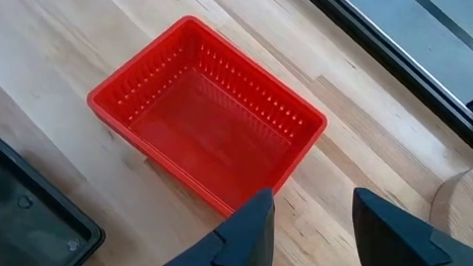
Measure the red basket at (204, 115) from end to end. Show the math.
Real size ≈ 15.7 cm
Edges: (133, 57), (288, 176)
Size in pixels = sqrt((288 - 133)^2 + (176 - 57)^2) = 195 px
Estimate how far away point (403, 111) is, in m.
0.386
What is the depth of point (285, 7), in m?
0.404
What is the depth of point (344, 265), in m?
0.309
